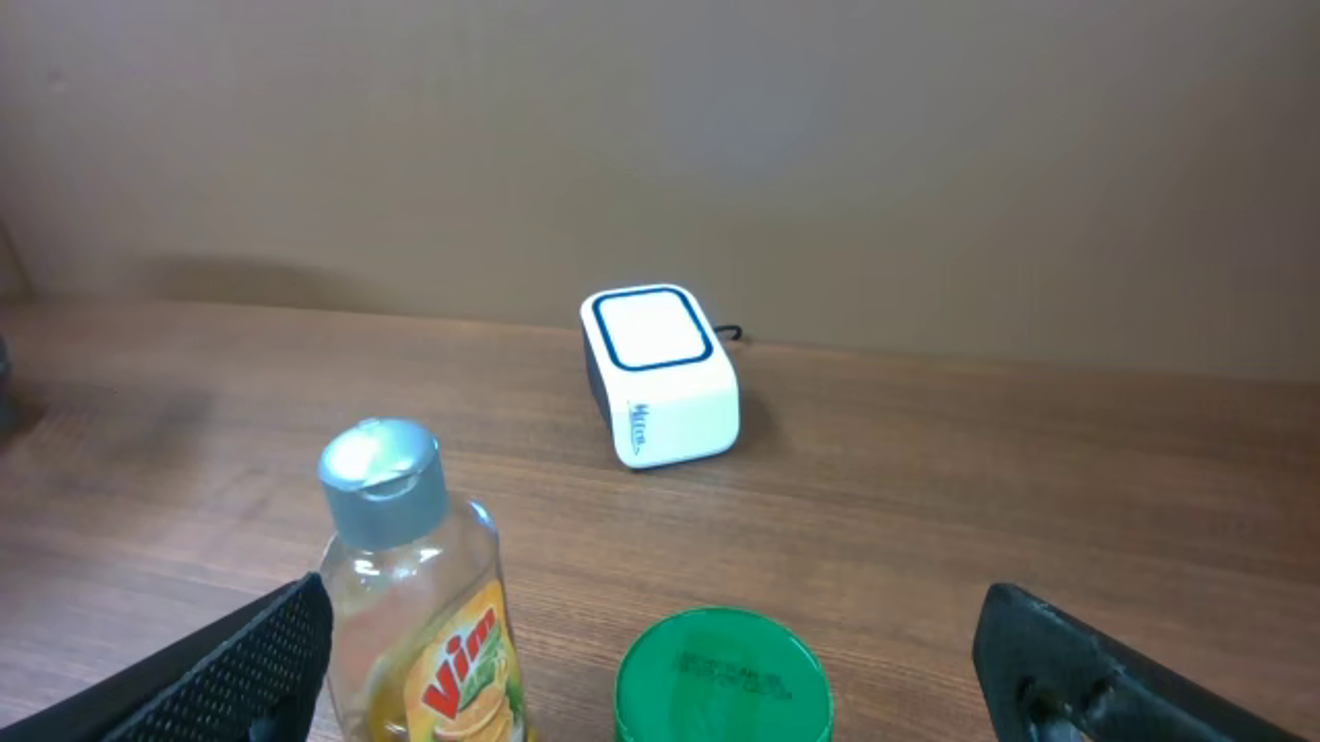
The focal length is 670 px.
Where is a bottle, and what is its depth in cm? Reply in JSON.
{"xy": [423, 679], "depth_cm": 19.2}
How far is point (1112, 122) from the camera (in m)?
0.49
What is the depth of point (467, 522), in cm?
20.0
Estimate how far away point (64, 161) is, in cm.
76.7
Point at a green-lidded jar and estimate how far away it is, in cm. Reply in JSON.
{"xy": [722, 681], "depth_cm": 20.4}
